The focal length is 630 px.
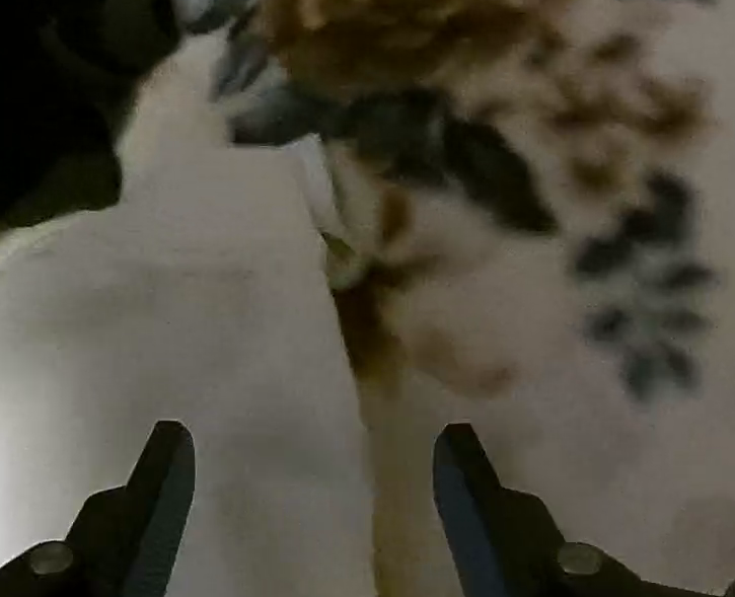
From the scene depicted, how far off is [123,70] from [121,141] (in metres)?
0.02

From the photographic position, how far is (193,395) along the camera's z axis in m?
0.17

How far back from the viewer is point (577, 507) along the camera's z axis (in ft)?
0.44

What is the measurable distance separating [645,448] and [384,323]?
0.07 meters

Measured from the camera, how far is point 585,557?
0.08 m

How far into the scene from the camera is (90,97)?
18.6cm

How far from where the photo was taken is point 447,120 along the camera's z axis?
0.489 ft

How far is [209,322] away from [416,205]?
2.58 inches

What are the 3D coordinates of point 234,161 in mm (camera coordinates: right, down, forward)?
(-37, -39, 173)

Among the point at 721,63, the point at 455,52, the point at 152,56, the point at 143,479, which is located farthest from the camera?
the point at 152,56

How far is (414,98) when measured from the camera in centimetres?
15.2

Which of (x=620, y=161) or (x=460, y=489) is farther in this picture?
(x=620, y=161)

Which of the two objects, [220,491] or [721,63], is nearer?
[721,63]

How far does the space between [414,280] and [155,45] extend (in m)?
0.12

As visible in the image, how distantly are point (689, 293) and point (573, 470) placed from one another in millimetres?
47

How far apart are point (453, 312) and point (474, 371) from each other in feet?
0.05

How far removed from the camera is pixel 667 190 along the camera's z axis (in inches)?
5.02

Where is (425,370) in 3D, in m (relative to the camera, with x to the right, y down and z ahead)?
(0.014, 0.017, 0.150)

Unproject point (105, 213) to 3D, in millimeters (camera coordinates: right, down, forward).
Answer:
(-85, -28, 192)

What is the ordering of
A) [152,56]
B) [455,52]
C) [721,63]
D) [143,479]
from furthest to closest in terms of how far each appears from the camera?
[152,56]
[455,52]
[721,63]
[143,479]

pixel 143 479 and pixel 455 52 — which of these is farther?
pixel 455 52

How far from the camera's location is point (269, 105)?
0.554ft

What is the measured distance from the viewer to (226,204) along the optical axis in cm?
17.3
